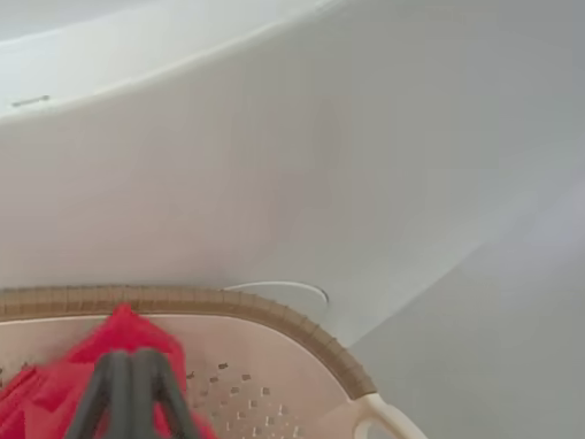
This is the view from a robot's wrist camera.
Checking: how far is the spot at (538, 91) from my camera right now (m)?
around 0.195 m
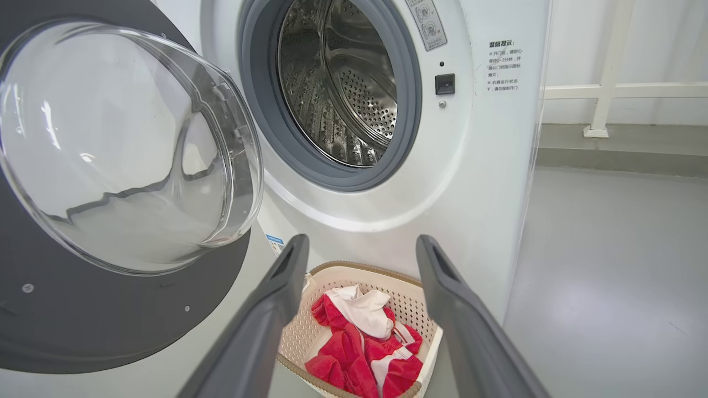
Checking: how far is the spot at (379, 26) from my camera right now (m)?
around 0.304 m
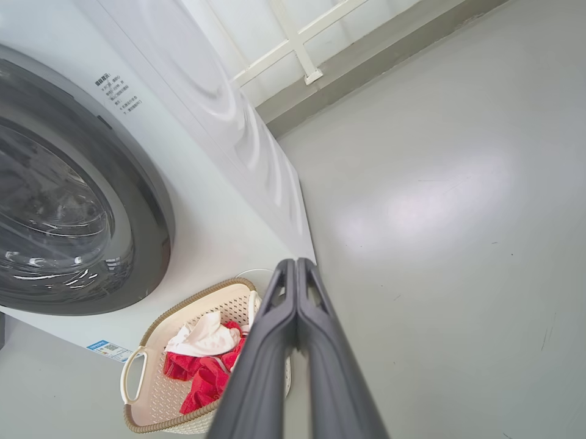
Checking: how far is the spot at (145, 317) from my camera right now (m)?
around 0.634 m
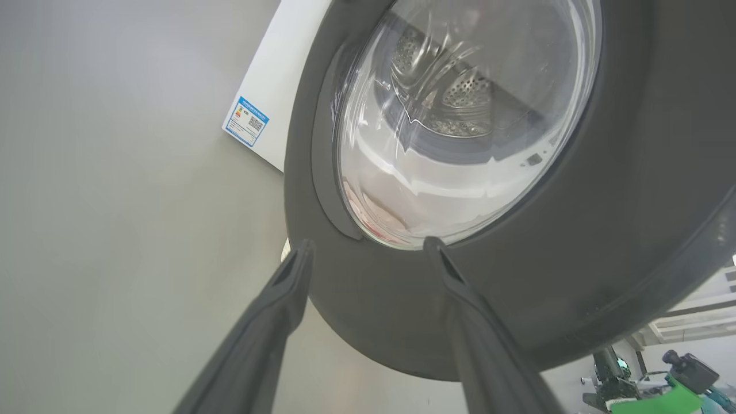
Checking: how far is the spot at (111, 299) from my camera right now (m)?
around 0.434 m
